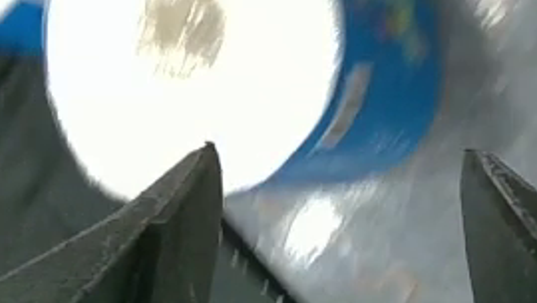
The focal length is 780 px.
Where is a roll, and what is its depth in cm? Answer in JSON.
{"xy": [219, 16], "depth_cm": 23.6}
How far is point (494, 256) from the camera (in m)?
0.113
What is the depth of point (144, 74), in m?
0.245
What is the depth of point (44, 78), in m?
0.390
